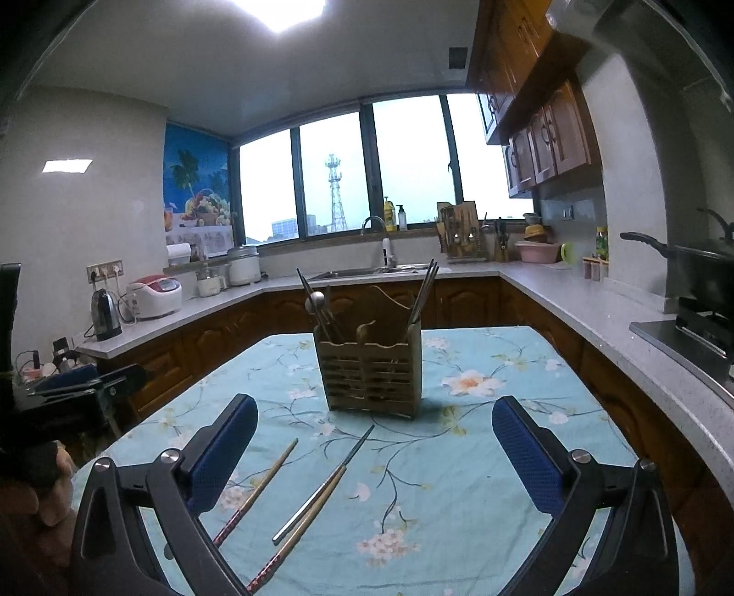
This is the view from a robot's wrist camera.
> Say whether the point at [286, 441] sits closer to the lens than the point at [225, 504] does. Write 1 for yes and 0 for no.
0
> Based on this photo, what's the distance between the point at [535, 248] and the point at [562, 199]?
1.3 ft
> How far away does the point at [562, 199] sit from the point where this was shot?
4.4 ft
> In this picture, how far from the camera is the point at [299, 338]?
2.4 ft
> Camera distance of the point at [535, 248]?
4.7 ft
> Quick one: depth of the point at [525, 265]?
4.6 ft
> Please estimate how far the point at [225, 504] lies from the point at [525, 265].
5.3 ft
